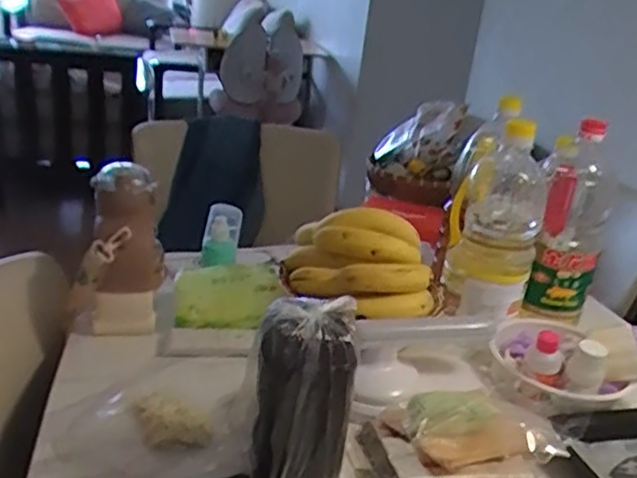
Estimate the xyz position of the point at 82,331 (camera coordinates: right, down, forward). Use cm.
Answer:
(-27.4, 10.7, 76.9)

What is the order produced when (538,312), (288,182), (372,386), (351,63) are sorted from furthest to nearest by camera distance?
(351,63)
(288,182)
(538,312)
(372,386)

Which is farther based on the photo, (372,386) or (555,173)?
(555,173)

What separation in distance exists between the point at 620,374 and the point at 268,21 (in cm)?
213.8

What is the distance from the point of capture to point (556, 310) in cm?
84.6

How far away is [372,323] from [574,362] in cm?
21.4

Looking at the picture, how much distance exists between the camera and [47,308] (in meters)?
0.744

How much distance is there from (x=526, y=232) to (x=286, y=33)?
145.9cm

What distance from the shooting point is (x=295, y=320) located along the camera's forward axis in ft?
1.681

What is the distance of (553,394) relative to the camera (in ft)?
2.248

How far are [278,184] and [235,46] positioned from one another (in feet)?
3.653

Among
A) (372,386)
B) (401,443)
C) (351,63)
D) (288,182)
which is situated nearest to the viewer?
(401,443)

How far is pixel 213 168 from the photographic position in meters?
1.217

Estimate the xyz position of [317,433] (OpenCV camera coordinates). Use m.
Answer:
(-0.001, 0.157, 0.535)

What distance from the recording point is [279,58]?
6.667ft

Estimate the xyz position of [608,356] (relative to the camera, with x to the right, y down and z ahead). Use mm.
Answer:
(299, 121, 684)

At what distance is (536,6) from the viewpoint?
1.612 metres

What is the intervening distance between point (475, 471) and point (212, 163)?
78.4 cm

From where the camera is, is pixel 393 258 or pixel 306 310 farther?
pixel 393 258

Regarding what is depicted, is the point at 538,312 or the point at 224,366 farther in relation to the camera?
the point at 538,312

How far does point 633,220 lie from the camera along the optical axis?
1.074 m

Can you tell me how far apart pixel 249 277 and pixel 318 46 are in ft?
5.714

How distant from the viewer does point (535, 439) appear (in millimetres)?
586
